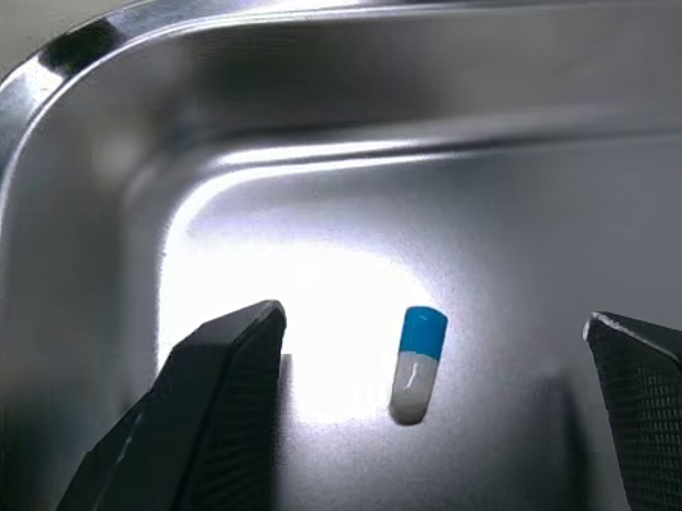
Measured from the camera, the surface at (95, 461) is 6.6 centimeters away.
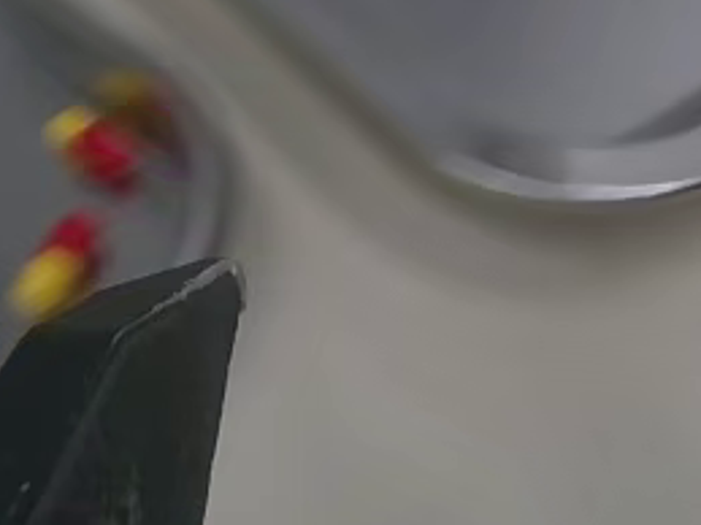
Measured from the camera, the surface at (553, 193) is 16.4 centimeters away.
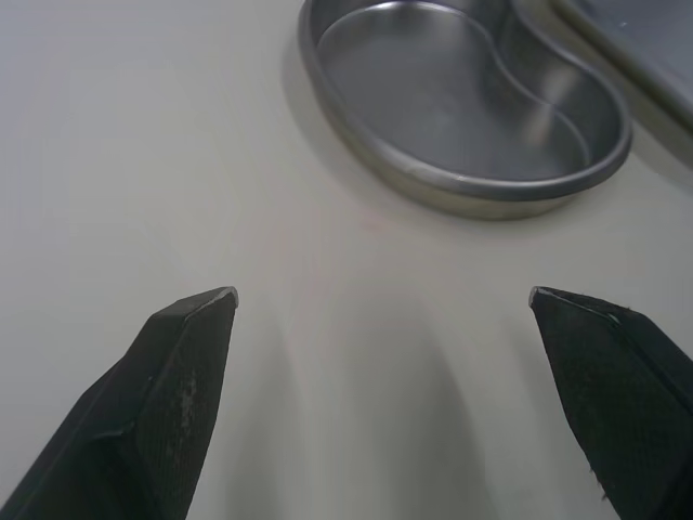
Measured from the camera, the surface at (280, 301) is 13.1 centimeters away.
